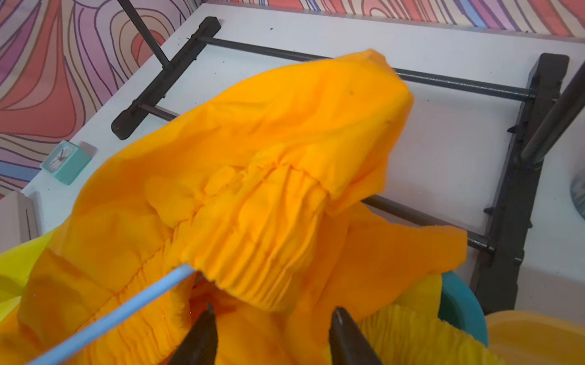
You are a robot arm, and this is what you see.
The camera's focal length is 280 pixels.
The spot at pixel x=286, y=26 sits 21 in from the camera.
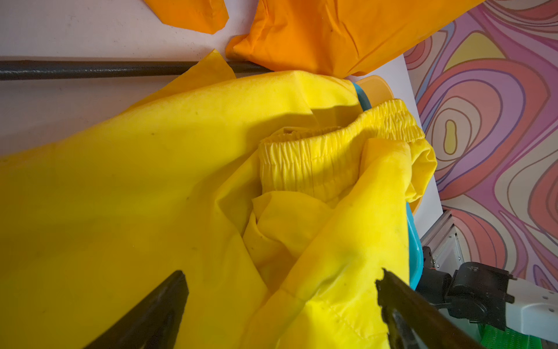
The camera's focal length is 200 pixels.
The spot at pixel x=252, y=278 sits 5 in from the camera.
